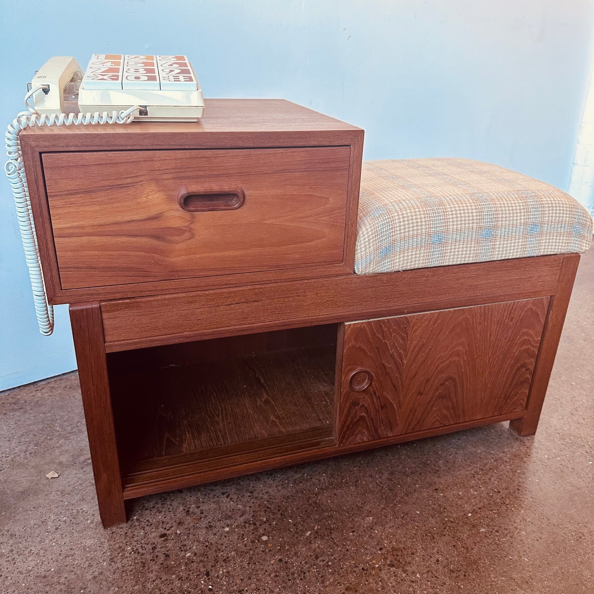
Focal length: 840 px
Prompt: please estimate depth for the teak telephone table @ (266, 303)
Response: 4.0 feet or so.

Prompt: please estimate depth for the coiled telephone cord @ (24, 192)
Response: 3.5 feet or so.

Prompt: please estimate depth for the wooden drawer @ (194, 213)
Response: 3.7 feet or so.

